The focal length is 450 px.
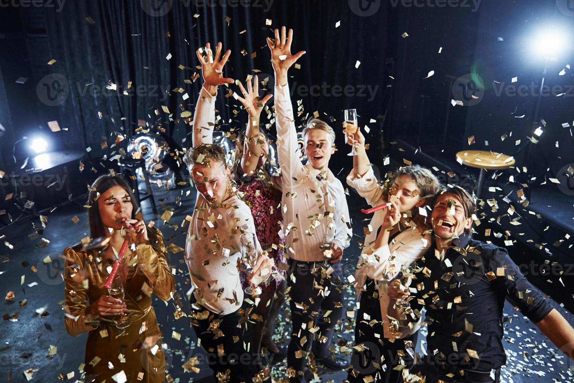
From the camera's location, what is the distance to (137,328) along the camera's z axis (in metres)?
2.10

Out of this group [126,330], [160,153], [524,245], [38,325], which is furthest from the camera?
[160,153]

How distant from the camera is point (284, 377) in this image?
283 cm

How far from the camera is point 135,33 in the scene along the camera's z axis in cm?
614

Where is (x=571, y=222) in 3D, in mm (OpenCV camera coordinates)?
(2594, 283, 4113)

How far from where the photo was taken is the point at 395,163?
641 centimetres

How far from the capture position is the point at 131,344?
2086 millimetres

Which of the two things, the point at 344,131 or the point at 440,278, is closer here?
the point at 440,278

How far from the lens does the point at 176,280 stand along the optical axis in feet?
13.2

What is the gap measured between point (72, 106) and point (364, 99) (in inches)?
160

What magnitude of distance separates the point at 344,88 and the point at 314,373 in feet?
14.4

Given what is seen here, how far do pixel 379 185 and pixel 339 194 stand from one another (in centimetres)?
25

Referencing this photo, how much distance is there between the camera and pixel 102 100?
6379 millimetres

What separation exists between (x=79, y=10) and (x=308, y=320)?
5286 millimetres

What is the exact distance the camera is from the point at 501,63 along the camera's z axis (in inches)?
211

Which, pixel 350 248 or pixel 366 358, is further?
pixel 350 248

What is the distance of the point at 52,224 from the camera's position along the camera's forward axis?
5.27 meters

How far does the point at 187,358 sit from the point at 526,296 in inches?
85.4

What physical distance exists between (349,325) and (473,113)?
3748 mm

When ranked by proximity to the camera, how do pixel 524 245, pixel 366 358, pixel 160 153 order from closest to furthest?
pixel 366 358 → pixel 524 245 → pixel 160 153

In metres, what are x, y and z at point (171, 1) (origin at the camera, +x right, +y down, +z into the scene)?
(-1.54, -2.52, 5.99)

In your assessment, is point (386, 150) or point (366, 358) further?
point (386, 150)

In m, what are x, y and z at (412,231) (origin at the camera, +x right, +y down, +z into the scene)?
(0.65, 0.21, 2.35)
